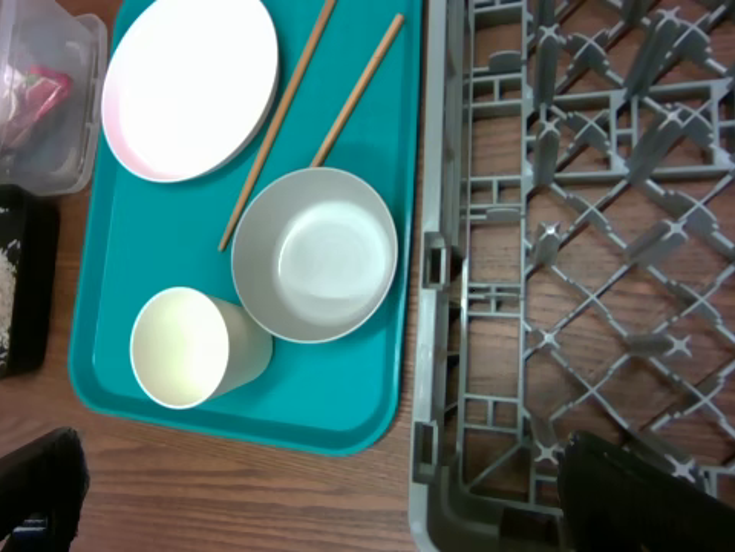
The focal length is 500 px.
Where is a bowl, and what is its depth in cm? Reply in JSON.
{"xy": [316, 247], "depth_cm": 37.8}
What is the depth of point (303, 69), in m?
0.405
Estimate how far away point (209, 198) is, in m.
0.428
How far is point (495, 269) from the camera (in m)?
0.333
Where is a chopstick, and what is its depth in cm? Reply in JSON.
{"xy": [299, 69], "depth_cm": 40.4}
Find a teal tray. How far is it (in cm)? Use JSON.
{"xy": [316, 407], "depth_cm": 36.8}
